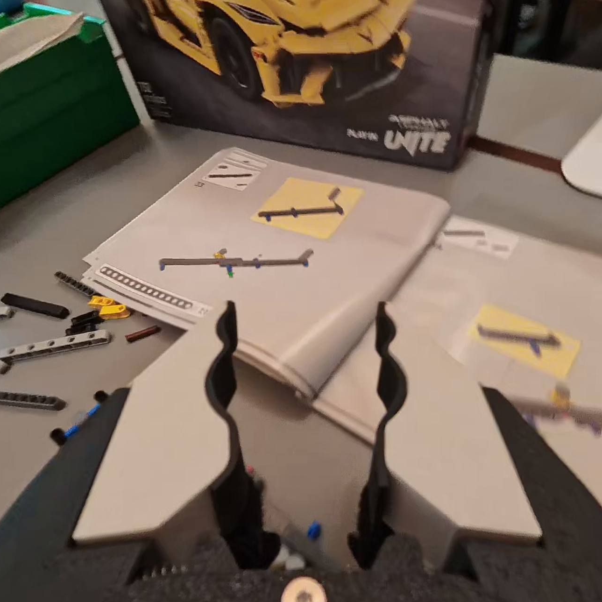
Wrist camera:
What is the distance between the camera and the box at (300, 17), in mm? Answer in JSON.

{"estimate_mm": 325}

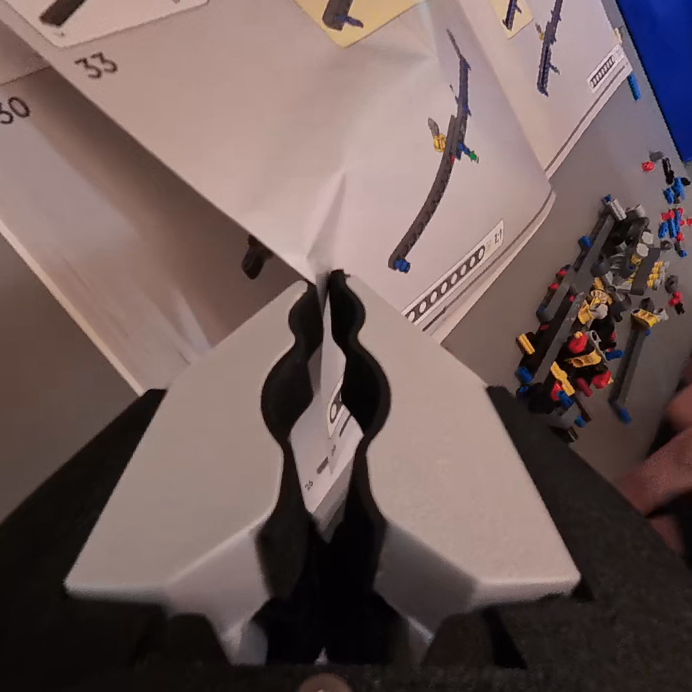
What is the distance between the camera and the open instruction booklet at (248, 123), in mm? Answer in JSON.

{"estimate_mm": 161}

